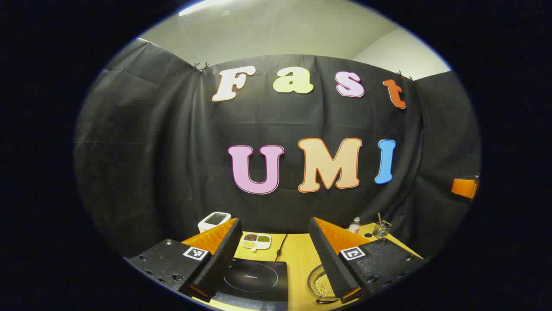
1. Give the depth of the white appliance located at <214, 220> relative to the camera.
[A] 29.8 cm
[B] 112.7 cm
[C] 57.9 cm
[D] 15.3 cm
C
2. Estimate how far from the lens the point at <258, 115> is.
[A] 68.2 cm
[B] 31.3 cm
A
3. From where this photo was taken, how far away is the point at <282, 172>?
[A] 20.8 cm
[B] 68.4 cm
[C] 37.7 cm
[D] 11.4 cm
B
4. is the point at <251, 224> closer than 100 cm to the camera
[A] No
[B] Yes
B
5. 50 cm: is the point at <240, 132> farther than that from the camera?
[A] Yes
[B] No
A
